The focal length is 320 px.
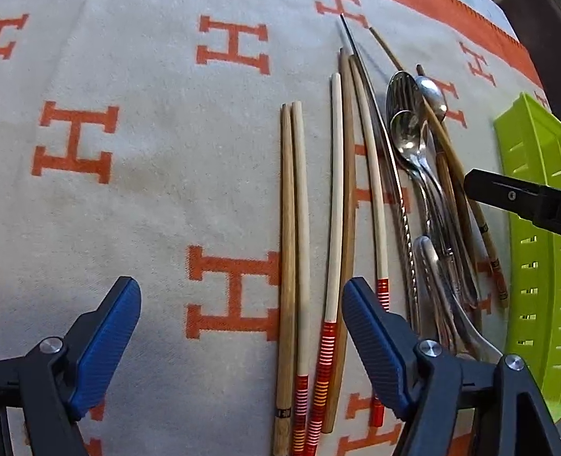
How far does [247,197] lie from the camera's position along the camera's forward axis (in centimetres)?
16.1

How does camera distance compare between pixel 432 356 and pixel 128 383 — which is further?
pixel 128 383

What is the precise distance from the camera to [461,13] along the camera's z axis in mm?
282

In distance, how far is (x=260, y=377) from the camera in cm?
14.9

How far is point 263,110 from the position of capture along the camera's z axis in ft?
0.566

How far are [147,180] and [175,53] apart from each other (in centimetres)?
8.1

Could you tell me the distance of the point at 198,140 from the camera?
15.8cm

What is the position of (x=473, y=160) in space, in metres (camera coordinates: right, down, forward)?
(0.161, -0.050, 0.225)

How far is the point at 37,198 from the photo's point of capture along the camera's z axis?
0.414 feet

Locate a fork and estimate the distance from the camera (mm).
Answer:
(404, 91), 183 mm

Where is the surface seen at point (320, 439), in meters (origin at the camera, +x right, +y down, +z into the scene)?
(0.027, 0.120, 0.153)

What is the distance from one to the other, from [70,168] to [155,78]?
69mm

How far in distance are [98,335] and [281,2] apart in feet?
0.770

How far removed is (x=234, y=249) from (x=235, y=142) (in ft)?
0.186

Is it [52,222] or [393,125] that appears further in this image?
[393,125]

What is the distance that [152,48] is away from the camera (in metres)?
0.157

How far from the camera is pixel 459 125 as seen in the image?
227 mm

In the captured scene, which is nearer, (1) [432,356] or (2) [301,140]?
(1) [432,356]
